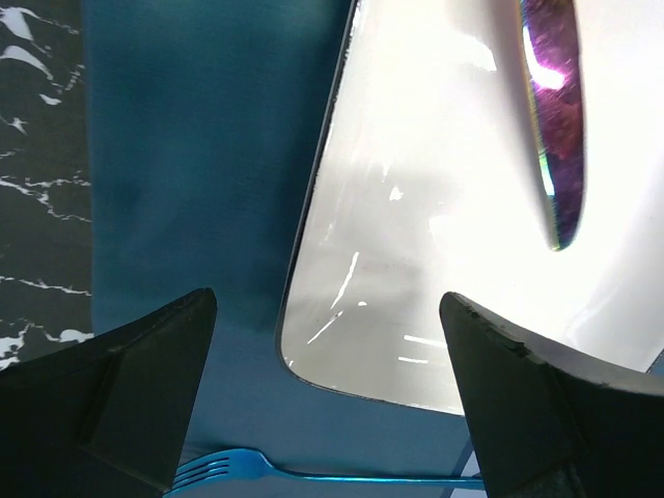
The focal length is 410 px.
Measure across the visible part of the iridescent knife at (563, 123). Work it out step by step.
Physical size: about 1.6 cm
Opposite edges: (535, 125), (584, 122)
Size in the image = sqrt((584 - 535)^2 + (125 - 122)^2) = 49 px
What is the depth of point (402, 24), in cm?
12.1
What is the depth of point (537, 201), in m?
0.155
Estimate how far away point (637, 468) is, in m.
0.060
